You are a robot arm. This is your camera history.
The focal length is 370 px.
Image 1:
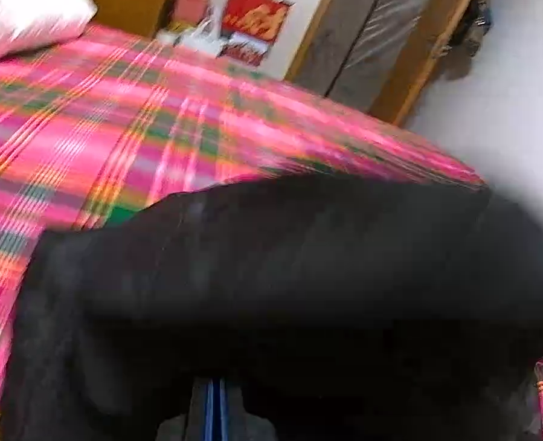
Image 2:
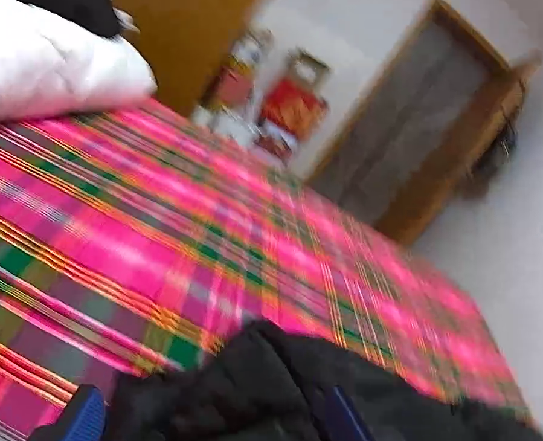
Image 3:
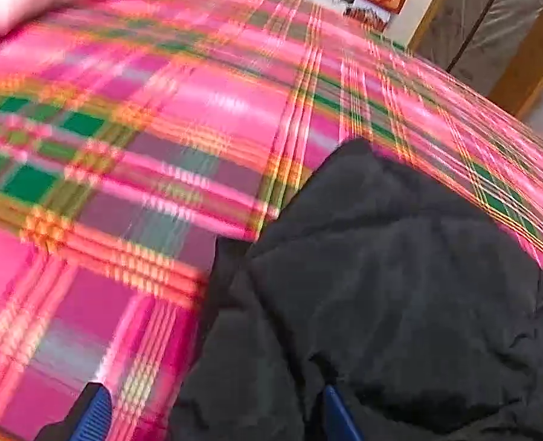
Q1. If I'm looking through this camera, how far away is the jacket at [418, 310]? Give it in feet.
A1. 0.4 feet.

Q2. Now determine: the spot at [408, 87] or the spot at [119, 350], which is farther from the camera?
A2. The spot at [408, 87] lies farther out.

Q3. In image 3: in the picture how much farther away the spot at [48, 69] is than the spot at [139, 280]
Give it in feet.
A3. It's 0.4 feet deeper.

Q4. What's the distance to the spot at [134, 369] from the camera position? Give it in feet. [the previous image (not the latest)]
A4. Roughly 1.0 feet from the viewpoint.

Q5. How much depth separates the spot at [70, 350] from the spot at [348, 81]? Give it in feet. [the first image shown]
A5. The spot at [348, 81] is farther by 9.5 feet.

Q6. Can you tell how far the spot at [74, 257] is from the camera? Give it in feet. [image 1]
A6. Close to 0.7 feet.

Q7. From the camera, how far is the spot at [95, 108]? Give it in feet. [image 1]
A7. The camera is 1.7 feet from the spot at [95, 108].

